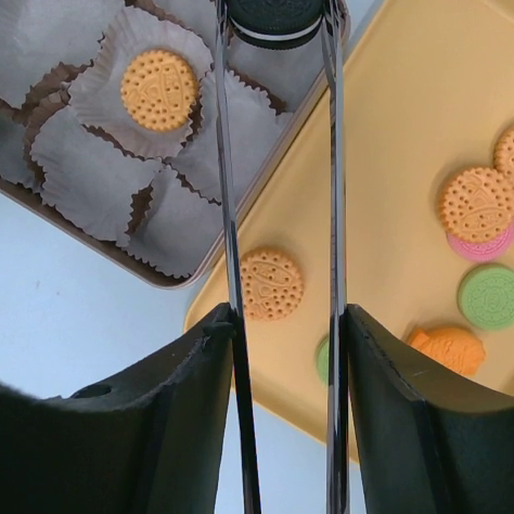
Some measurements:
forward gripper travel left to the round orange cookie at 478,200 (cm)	11.5
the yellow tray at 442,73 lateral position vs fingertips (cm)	right by 9.8
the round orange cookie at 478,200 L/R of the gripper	right
